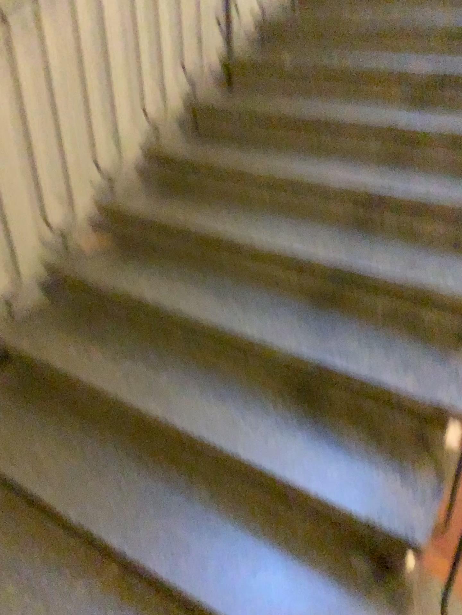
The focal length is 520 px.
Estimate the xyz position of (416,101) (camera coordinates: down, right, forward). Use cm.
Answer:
(-81, 76, 209)

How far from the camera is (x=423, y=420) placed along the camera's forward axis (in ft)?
4.61

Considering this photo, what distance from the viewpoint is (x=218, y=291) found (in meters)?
1.80

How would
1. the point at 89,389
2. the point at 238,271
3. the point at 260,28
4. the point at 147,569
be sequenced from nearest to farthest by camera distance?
the point at 147,569 → the point at 89,389 → the point at 238,271 → the point at 260,28

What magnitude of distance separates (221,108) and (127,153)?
52cm

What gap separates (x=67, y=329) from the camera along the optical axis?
6.26 ft

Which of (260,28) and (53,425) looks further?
(260,28)

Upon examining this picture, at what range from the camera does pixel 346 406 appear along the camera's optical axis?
1506mm

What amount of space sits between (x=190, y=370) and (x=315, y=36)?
6.35 ft

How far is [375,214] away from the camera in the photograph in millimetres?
1861

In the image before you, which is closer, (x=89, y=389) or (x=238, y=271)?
(x=89, y=389)

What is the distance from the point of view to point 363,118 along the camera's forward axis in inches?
81.8

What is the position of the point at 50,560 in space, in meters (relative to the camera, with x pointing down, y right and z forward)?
(0.74, -0.51, 1.46)

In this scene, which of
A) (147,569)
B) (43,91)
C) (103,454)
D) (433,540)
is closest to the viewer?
(433,540)

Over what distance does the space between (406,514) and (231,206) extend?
1300 mm

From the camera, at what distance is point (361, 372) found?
1.42m

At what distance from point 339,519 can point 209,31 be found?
2490 millimetres

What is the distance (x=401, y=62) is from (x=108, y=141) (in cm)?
136

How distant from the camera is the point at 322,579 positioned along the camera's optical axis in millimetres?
1236

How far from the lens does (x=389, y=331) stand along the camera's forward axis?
5.11 feet

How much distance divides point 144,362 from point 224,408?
35cm

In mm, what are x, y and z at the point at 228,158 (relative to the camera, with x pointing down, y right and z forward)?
(-604, -6, 2186)

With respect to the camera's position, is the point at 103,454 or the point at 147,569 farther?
the point at 103,454
